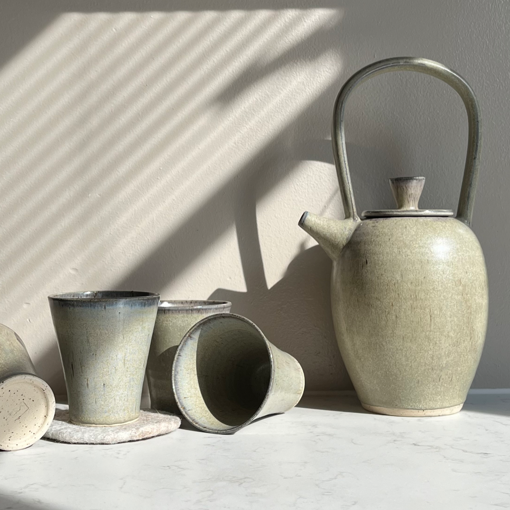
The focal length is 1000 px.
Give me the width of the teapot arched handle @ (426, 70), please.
A grasp on the teapot arched handle @ (426, 70) requires a jaw opening of about 120 mm.
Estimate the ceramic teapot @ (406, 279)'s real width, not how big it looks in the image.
From the image, the width of the ceramic teapot @ (406, 279) is estimated at 116 mm.
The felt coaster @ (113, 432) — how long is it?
Along its longest axis, the felt coaster @ (113, 432) measures 97 mm.
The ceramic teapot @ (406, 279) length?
A ruler laid along the ceramic teapot @ (406, 279) would read about 270 mm.
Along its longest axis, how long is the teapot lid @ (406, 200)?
Lengthwise, the teapot lid @ (406, 200) comes in at around 69 mm.
